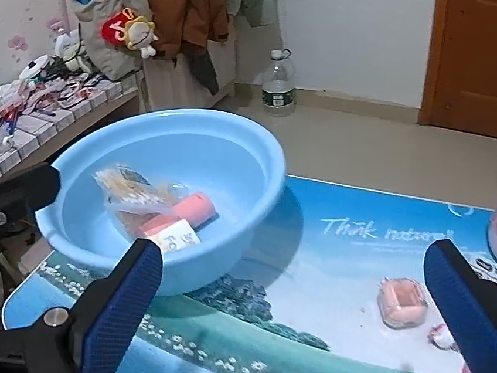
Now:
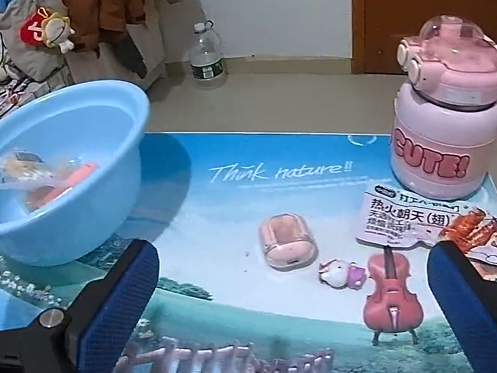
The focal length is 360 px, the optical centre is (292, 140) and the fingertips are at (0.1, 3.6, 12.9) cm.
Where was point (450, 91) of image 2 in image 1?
out of view
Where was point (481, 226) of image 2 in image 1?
out of view
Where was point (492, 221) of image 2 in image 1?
out of view
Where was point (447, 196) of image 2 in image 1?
out of view
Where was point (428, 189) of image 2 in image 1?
out of view
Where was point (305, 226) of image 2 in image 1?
[422, 292]
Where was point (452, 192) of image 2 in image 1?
out of view
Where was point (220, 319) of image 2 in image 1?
[336, 369]
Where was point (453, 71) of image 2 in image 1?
out of view
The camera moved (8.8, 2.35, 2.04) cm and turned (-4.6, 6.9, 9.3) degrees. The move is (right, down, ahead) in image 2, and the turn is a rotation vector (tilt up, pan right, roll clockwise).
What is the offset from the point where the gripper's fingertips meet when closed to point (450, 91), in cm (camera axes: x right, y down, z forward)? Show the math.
Match in image 1: out of view, so can't triangulate
Estimated depth ≈ 26.5 cm
Right of the camera ≈ 12.5 cm
Down from the camera ≈ -3.9 cm
Offset = (right, down, depth) − fingertips = (12.5, -3.9, 26.5) − (0.1, 3.6, 12.9) = (12.4, -7.5, 13.6) cm
Between the fingers? no
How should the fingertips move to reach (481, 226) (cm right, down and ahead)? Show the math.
Match in image 1: out of view, so can't triangulate
Estimated depth ≈ 28.1 cm
Right of the camera ≈ 16.7 cm
Down from the camera ≈ 7.7 cm
Offset = (right, down, depth) − fingertips = (16.7, 7.7, 28.1) − (0.1, 3.6, 12.9) = (16.6, 4.1, 15.2) cm
Between the fingers? no
